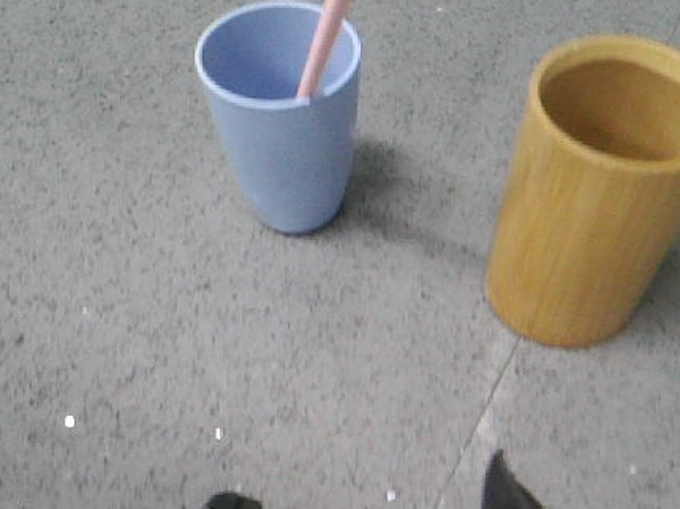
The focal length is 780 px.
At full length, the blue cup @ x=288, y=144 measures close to 11.4 centimetres.
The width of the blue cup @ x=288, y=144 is 7.1 centimetres.
